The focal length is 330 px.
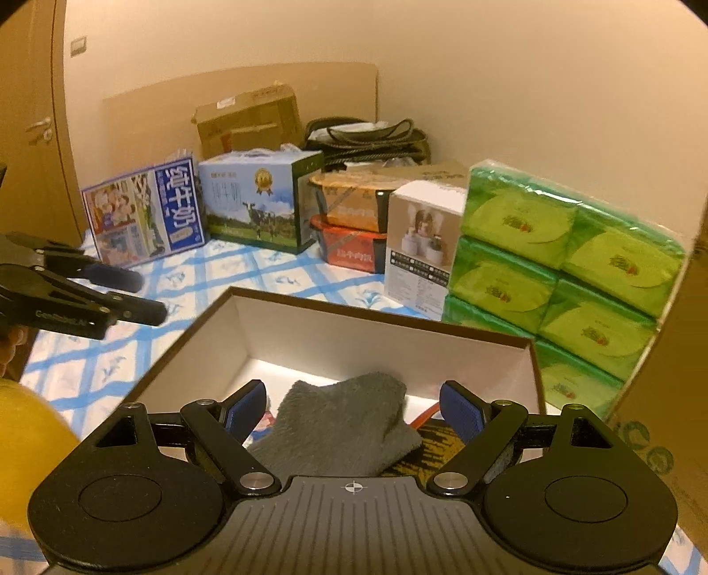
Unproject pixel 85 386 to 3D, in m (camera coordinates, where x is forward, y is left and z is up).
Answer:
(0.372, 0.409, -0.123)

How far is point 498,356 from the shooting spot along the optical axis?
1.032 ft

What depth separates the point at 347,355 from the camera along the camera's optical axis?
0.378 meters

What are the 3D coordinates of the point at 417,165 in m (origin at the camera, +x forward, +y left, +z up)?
(1.219, -0.257, 0.561)

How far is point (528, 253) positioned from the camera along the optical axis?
33.0cm

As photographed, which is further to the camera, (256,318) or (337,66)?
(337,66)

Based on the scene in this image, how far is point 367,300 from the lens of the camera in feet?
1.821

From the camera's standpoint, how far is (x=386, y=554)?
3.9cm

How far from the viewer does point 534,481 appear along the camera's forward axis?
5.2 centimetres

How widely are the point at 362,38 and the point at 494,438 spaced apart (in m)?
1.848

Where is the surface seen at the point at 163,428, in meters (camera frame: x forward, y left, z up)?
(0.078, 0.054, -0.035)

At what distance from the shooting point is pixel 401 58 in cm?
119.9

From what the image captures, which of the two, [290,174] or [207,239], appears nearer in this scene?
[290,174]

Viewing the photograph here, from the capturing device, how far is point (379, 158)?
1127 millimetres

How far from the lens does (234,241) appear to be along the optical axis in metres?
0.756

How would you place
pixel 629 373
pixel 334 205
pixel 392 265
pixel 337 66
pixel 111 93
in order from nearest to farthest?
pixel 629 373 < pixel 392 265 < pixel 334 205 < pixel 111 93 < pixel 337 66

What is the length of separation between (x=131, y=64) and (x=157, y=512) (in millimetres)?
1707

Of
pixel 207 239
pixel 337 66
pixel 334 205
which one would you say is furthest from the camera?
pixel 337 66

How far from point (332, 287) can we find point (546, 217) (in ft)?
1.269

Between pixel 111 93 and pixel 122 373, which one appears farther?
pixel 111 93

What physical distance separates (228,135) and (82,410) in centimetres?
114.8

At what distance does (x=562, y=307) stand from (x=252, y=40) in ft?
5.275

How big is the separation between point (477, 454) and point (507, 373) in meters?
0.291
